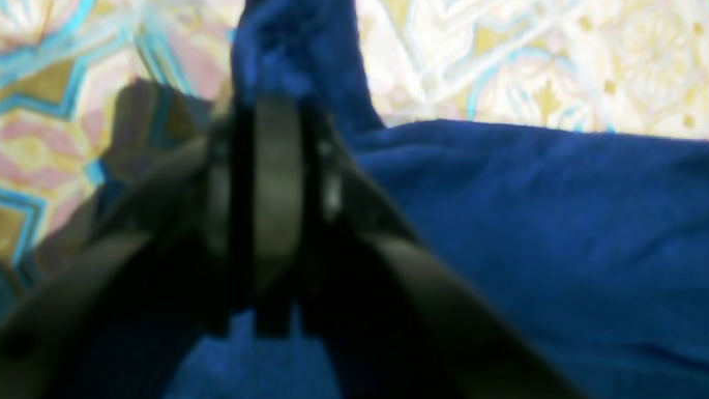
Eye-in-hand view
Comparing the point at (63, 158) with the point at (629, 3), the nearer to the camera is the point at (63, 158).
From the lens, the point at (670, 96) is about 31.2 cm away.
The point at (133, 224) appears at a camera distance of 8.2 cm.
